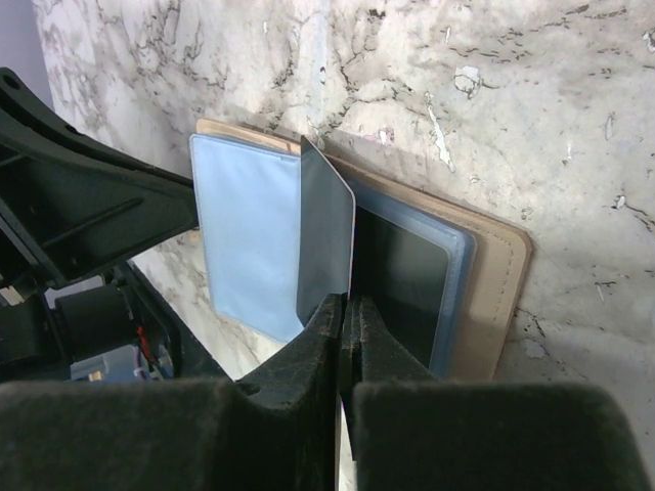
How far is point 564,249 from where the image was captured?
10.2cm

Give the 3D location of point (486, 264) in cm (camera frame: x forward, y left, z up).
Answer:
(11.6, -4.3, -0.5)

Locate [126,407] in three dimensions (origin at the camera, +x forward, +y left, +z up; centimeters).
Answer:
(3.4, 1.5, -1.2)

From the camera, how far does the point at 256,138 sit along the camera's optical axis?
0.18 metres

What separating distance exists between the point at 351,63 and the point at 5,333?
0.36 metres

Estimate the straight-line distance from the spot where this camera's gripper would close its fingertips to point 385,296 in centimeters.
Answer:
1.3

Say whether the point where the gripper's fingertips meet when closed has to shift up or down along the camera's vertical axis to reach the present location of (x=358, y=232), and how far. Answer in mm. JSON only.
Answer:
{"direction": "up", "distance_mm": 24}

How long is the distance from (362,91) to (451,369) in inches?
3.68

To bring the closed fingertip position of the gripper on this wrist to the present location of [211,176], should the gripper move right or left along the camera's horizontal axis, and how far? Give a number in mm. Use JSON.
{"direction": "left", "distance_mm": 58}

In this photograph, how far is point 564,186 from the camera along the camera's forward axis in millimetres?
98

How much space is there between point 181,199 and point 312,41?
0.364 feet

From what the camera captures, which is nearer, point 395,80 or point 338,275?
point 395,80

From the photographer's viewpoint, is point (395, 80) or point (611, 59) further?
point (395, 80)

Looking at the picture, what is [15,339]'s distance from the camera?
36.6 cm

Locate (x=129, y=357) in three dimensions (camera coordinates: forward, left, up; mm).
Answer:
(550, 235, -134)

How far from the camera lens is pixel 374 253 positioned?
0.472 feet

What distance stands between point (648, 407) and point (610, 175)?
54mm

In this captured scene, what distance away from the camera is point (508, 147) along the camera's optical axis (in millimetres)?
108

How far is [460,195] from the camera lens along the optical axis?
0.12 metres

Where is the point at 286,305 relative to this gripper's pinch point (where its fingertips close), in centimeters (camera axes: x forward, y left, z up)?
(5.0, 2.5, -0.7)

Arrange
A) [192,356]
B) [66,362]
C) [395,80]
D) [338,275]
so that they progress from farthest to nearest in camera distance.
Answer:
[66,362] → [192,356] → [338,275] → [395,80]

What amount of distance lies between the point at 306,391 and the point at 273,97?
0.14m

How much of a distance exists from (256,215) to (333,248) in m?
0.05

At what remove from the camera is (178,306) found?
0.36 m

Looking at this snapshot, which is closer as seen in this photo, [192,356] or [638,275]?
[638,275]

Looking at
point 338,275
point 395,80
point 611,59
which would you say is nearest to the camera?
point 611,59

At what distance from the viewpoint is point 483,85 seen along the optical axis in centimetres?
10.9
